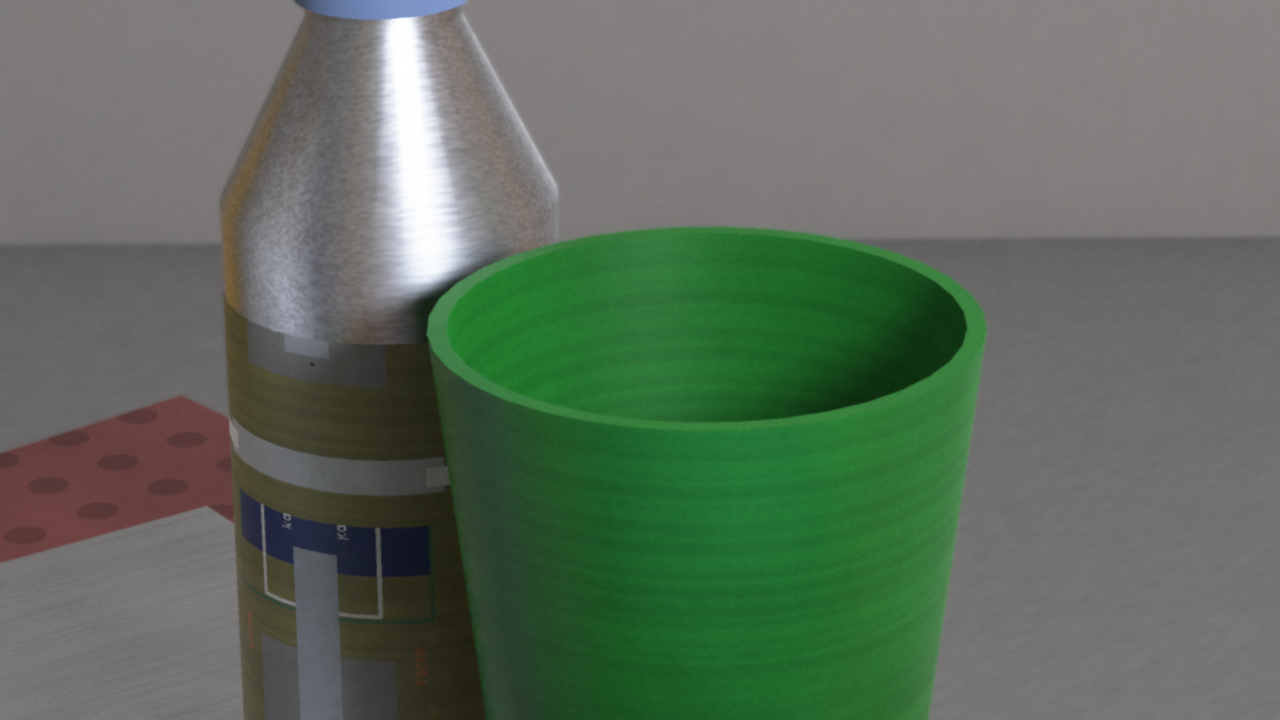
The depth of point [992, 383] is two hundred seventy-seven centimetres.
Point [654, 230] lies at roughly sixty-nine centimetres from the camera.
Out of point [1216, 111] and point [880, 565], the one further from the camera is point [1216, 111].
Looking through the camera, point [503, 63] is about two hundred ninety-eight centimetres away.
